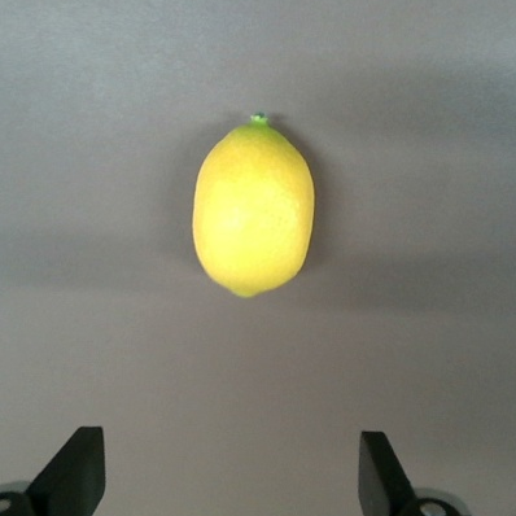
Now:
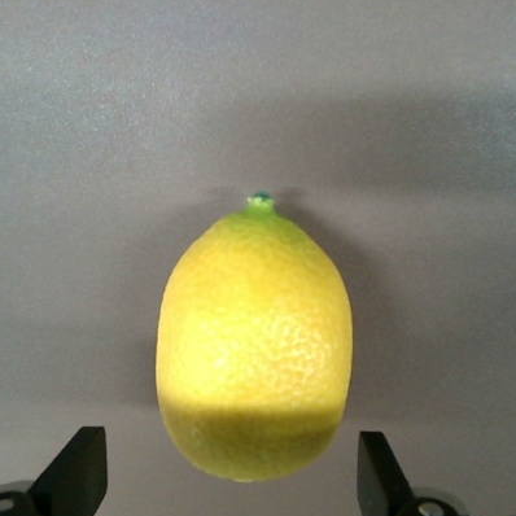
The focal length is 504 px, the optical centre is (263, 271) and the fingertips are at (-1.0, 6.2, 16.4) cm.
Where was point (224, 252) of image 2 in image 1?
[237, 146]
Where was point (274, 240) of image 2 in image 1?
[267, 140]
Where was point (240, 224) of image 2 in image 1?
[246, 131]
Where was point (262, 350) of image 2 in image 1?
[259, 202]
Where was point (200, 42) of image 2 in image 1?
[221, 13]
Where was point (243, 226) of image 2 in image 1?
[248, 132]
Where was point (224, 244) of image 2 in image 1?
[237, 142]
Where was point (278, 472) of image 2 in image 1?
[267, 283]
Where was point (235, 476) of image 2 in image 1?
[241, 288]
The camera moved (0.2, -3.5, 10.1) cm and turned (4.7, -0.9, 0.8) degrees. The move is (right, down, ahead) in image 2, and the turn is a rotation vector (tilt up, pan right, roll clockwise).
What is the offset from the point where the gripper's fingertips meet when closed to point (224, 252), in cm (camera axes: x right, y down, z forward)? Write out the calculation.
In image 1: (237, 146)
Lens distortion: small
Without the rotation = (237, 146) rotated by (-4.7, 0.9, -0.8) degrees = (244, 189)
Parallax in y = 189 − 252 = -63 px
Pixels from centre = 189 − 271 = -82 px
Depth = (focal length × move down − pixels from centre × move ahead) ÷ parallax = (504 × (-3.5) − (-82) × 10.1) ÷ (-63) = (-1764 − (-828.2)) ÷ (-63) = -935.8 ÷ (-63) = 14.9 cm
Right of the camera = (x − centre x) × depth ÷ focal length = (224 − 263) × 14.9 ÷ 504 = -1.2 cm
Down from the camera = (y − centre y) × depth ÷ focal length = (252 − 271) × 14.9 ÷ 504 = -0.6 cm
Offset = (right, down, depth) − fingertips = (-1.2, -0.6, 14.9) − (-1.0, 6.2, 16.4) = (-0.2, -6.8, -1.5) cm
Between the fingers? no
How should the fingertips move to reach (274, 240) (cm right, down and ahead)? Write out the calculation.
In image 1: (267, 140)
Lens distortion: small
Without the rotation = (267, 140) rotated by (-4.7, 0.9, -0.8) degrees = (273, 183)
Parallax in y = 183 − 240 = -57 px
Pixels from centre = 183 − 271 = -88 px
Depth = (focal length × move down − pixels from centre × move ahead) ÷ parallax = (504 × (-3.5) − (-88) × 10.1) ÷ (-57) = (-1764 − (-888.8)) ÷ (-57) = -875.2 ÷ (-57) = 15.4 cm
Right of the camera = (x − centre x) × depth ÷ focal length = (274 − 263) × 15.4 ÷ 504 = 0.3 cm
Down from the camera = (y − centre y) × depth ÷ focal length = (240 − 271) × 15.4 ÷ 504 = -0.9 cm
Offset = (right, down, depth) − fingertips = (0.3, -0.9, 15.4) − (-1.0, 6.2, 16.4) = (1.3, -7.1, -1.0) cm
Between the fingers? no
